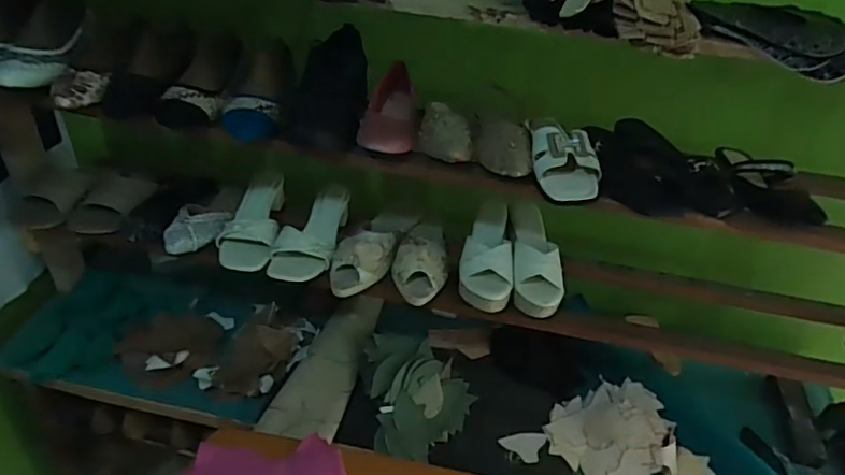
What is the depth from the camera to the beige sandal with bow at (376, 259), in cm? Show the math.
Edges: (329, 280), (419, 218)
Real span parallel to the image plane: about 18.4 cm
Span in pixels = sqrt((419 - 329)^2 + (280 - 218)^2) = 109 px
Focal length: about 600 px
Distance from the camera = focal length * real span / span in pixels = 600 * 18.4 / 109 = 101.3 cm
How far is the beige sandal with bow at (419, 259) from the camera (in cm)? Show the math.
Edges: (420, 222), (420, 306)
Real span parallel to the image plane: about 14.1 cm
Span in pixels = 306 - 222 = 84 px
Distance from the camera = focal length * real span / span in pixels = 600 * 14.1 / 84 = 100.7 cm
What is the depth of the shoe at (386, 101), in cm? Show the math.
Edges: (401, 60), (381, 153)
Real span parallel to the image plane: about 14.0 cm
Span in pixels = sqrt((401 - 381)^2 + (153 - 60)^2) = 95 px
Distance from the camera = focal length * real span / span in pixels = 600 * 14.0 / 95 = 88.4 cm
